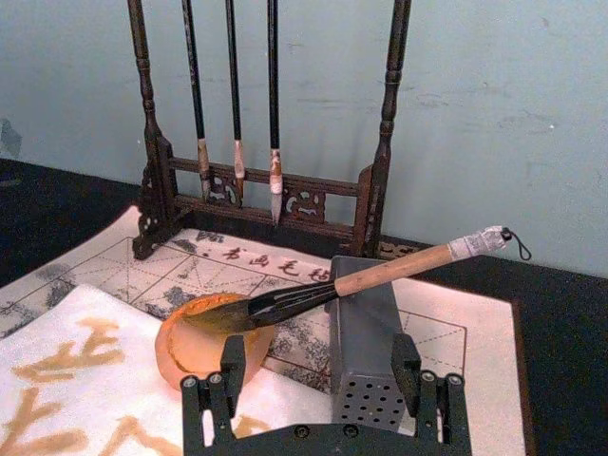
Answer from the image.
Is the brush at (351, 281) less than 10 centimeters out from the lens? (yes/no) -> no
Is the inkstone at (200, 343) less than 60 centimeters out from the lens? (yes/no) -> yes
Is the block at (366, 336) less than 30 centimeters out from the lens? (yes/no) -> yes
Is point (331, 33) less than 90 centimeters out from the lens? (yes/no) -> yes
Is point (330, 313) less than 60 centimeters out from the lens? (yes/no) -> yes
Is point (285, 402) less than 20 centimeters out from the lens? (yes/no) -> no
